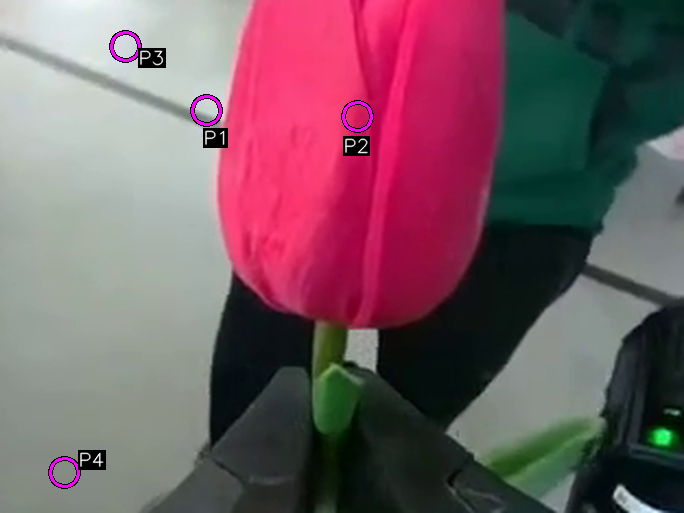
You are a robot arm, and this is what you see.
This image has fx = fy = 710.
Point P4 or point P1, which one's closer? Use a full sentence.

Of point P1 and point P4, the camera is closer to point P4.

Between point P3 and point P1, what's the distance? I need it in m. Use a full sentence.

Taking depth into account, point P3 and point P1 are 0.7 meters apart.

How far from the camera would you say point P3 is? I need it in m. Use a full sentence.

The picture puts point P3 at a depth of 3.1 meters.

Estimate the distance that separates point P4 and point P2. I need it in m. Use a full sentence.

The direct distance between point P4 and point P2 works out to 1.5 meters.

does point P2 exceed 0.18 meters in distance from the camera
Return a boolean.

false

